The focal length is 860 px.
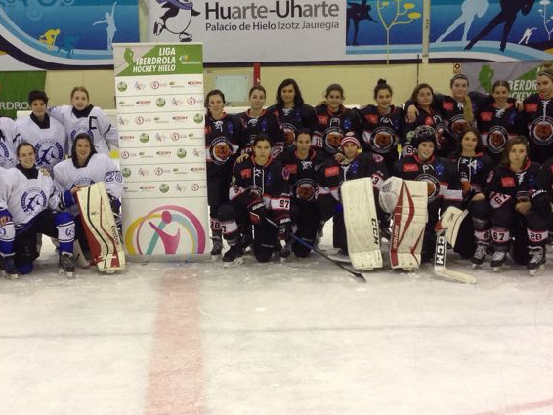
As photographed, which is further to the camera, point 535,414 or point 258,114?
point 258,114

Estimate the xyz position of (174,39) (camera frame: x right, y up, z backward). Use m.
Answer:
(-1.62, 2.65, -13.57)

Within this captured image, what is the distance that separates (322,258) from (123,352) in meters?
2.46

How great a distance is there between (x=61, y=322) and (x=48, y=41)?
945 cm

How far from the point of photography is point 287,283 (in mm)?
5491

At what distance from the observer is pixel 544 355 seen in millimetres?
4021

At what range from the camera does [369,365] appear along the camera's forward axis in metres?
3.87

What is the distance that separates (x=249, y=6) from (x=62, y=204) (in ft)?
27.1

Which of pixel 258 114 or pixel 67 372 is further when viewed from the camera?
pixel 258 114

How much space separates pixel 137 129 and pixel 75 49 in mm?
7781

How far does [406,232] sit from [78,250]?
227cm

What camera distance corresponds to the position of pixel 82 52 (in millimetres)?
13252

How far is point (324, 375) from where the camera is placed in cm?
374

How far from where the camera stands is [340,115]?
632 centimetres

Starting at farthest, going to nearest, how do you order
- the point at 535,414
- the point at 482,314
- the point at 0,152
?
the point at 0,152 > the point at 482,314 > the point at 535,414

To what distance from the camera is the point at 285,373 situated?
149 inches

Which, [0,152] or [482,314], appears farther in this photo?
[0,152]

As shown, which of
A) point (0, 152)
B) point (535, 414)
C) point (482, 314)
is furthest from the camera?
point (0, 152)

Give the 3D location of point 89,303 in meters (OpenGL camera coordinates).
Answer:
(-1.11, -0.57, -5.02)

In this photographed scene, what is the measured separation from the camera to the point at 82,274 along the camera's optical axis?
19.0 ft

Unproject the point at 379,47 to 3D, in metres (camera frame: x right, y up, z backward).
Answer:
(1.60, 2.50, -13.67)

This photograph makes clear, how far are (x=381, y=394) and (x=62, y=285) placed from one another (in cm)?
267

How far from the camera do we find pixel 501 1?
13.7 meters
